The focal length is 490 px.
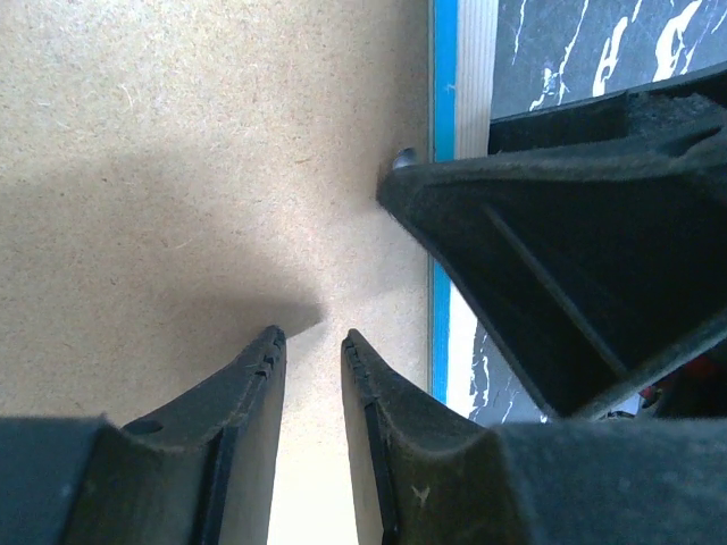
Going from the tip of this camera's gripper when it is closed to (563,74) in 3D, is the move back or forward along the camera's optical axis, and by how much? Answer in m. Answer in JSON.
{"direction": "forward", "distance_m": 0.051}

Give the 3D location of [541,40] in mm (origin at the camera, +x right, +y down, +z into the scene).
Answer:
(63, -83, 182)

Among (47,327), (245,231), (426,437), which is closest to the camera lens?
(426,437)

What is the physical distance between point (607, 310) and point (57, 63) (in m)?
0.118

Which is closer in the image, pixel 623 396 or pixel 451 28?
pixel 623 396

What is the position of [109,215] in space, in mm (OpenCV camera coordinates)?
(-55, -12, 101)

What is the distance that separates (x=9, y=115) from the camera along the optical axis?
82mm

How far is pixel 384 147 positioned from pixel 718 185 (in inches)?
3.25

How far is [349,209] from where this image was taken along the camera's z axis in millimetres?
144

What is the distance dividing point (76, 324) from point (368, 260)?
3.41 inches

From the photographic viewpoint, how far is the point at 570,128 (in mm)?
141

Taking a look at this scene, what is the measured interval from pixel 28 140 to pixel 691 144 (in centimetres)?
11.4

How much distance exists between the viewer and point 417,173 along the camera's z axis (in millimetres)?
132

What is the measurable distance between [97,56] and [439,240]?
0.092m

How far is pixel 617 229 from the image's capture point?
10.0 centimetres

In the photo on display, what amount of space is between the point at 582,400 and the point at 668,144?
0.196 ft

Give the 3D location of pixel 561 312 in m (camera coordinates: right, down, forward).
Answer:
(0.046, 0.009, 0.119)

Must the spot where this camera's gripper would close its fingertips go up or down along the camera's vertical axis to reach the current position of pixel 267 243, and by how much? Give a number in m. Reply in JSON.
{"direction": "up", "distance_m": 0.027}

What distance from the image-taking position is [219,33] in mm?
100

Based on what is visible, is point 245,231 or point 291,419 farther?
point 291,419

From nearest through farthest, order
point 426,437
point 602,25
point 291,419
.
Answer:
1. point 426,437
2. point 291,419
3. point 602,25

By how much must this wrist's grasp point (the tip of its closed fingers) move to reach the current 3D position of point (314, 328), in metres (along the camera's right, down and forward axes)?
(0.001, -0.001, 0.008)

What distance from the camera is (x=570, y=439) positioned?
3.4 cm

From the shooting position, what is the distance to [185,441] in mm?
64

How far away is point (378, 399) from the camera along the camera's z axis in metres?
0.090

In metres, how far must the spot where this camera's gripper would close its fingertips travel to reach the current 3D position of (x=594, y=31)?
0.164

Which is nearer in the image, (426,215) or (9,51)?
(9,51)
